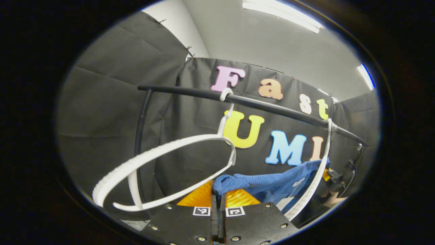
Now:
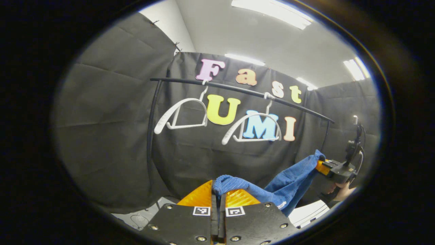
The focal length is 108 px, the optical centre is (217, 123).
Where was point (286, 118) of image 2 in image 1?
[313, 138]
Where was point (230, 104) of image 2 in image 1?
[252, 123]
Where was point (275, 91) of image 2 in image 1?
[303, 106]
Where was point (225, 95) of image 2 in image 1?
[246, 111]
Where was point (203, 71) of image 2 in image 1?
[219, 81]
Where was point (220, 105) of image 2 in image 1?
[240, 124]
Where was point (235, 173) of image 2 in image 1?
hidden
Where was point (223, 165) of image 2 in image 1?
hidden
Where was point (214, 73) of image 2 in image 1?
[233, 83]
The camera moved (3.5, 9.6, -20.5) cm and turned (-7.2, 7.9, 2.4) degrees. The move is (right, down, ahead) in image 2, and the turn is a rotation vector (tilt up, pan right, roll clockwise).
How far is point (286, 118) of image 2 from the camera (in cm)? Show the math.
In image 1: (313, 138)
Lens distortion: too large to triangulate
Depth ≈ 106.1 cm
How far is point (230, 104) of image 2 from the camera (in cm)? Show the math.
In image 1: (252, 123)
Lens distortion: small
With the camera's turn undone = (252, 123) rotated by (7.2, -7.9, -2.4) degrees = (236, 108)
Parallax in x = 236 - 230 = 6 px, too small to triangulate
Depth ≈ 109.6 cm
